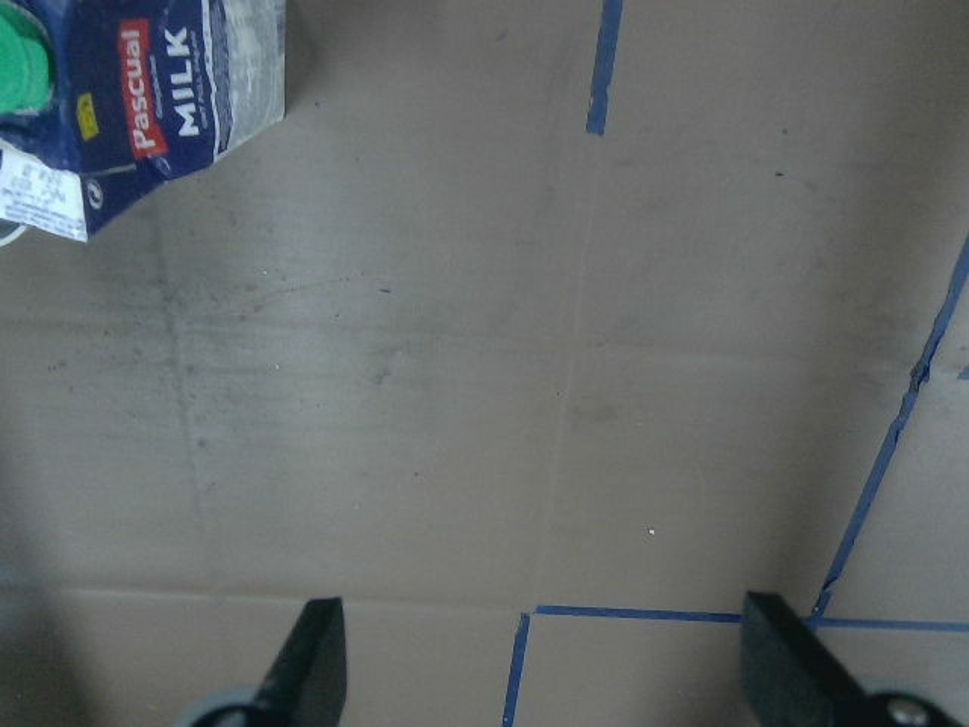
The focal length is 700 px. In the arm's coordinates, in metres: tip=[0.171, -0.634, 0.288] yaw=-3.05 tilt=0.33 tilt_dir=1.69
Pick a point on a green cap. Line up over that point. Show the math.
Green cap: pixel (24, 61)
Going straight down, the gripper lands at: (504, 261)
Gap right in the image ~ -0.138 m
Gap up in the image ~ 0.118 m
Image right, in the arm's axes = (cos(yaw), sin(yaw)) = (cos(-3.05), sin(-3.05)) = (-0.996, -0.091)
Image up, in the arm's axes = (-sin(yaw), cos(yaw)) = (0.091, -0.996)
Move = gap right * image right + gap up * image up = -0.138 * (-0.996, -0.091) + 0.118 * (0.091, -0.996) = (0.148, -0.105) m
Goal = tip + move = (0.171, -0.634) + (0.148, -0.105) = (0.319, -0.739) m
Distance to move = sqrt(0.148**2 + (-0.105)**2) = 0.181 m
Lined up before moving (within 0.02 m)? 0.181 >= 0.02, so no
